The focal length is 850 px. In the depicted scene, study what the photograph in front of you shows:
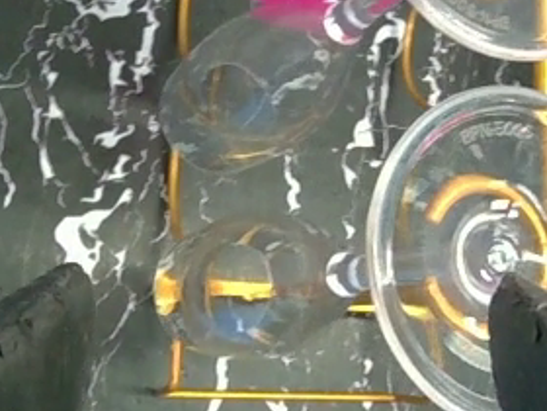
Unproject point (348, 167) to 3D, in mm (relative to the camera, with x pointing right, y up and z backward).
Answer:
(48, 24, -532)

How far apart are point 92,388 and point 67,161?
4.98 inches

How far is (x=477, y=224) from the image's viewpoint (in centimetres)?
17.3

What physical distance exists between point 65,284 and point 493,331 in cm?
7.0

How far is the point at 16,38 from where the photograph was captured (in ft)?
1.576

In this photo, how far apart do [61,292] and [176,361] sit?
0.359m

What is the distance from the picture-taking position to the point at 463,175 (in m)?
0.173

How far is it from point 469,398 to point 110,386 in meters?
0.341

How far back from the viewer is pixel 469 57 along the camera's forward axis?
0.569 meters

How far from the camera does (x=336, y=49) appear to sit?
0.870ft

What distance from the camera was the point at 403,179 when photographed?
0.545 ft

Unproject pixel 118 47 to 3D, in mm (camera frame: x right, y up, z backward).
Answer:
(-91, 93, -498)

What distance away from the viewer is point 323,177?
526 mm

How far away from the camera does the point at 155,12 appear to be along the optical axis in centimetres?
50.7

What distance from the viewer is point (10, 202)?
46.8 centimetres

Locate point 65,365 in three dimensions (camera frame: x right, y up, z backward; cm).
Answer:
(-3.1, -2.4, -13.0)

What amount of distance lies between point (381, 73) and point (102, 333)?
9.42 inches
